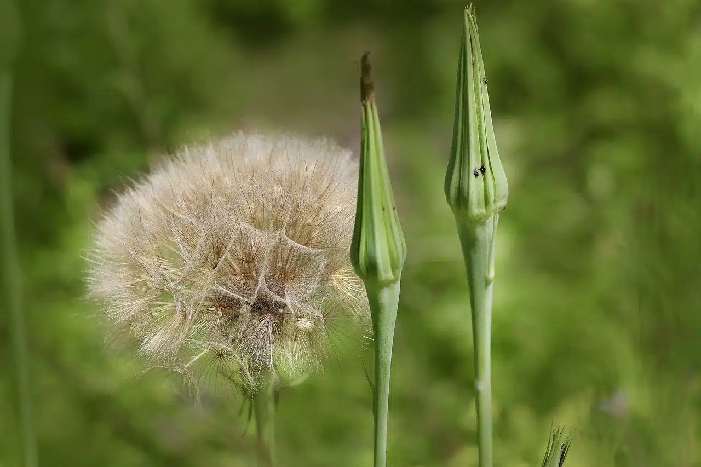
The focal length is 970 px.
Input: Please, the length of the green flower bud at column 375, row 202?
Output: I make the green flower bud at column 375, row 202 about 53 mm.
Input: how wide is the dandelion seed, more than 38 mm?
Output: Yep.
Input: Camera-to-dandelion seed range?
Output: I'd say 273 mm.
